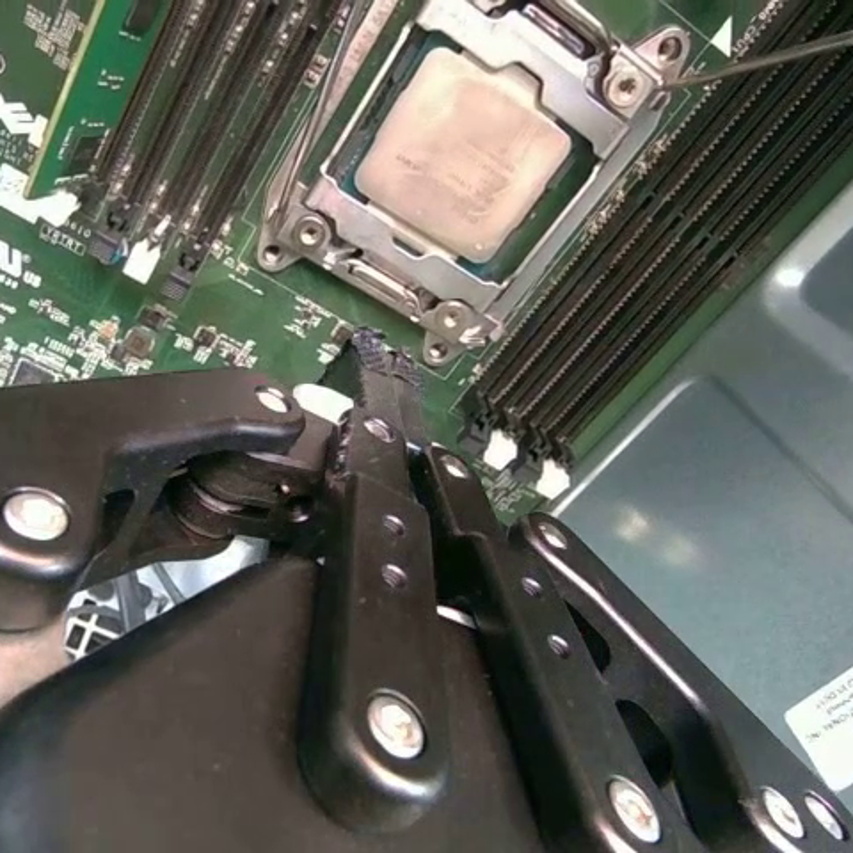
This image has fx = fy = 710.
Question: If every pixel's y is replaced by the image height minus y, which side of the cpu seen at (477, 150) does the thin lever seen at (788, 57) land on, right or left?
Answer: Right

Question: To move the cpu seen at (477, 150) onto the spot of the thin lever seen at (788, 57) by the shortest path, which way does it go in the image, left or right?
Answer: Right

